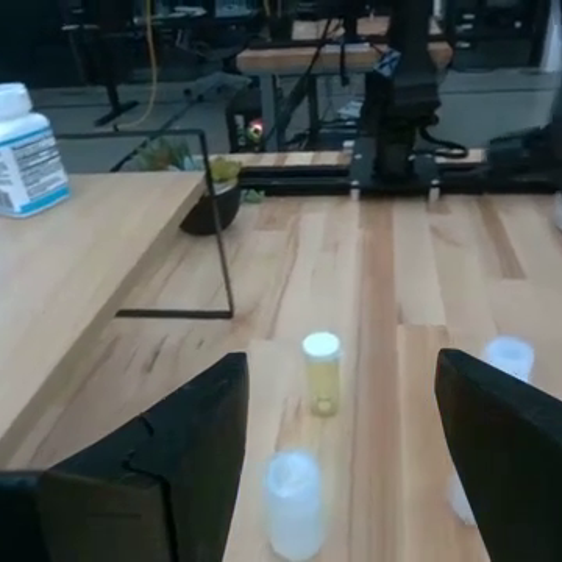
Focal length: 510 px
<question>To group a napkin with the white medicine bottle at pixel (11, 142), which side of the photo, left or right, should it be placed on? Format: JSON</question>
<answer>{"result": "left"}</answer>
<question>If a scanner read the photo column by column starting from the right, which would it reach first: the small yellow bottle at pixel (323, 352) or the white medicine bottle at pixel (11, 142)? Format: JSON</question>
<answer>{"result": "the small yellow bottle"}</answer>
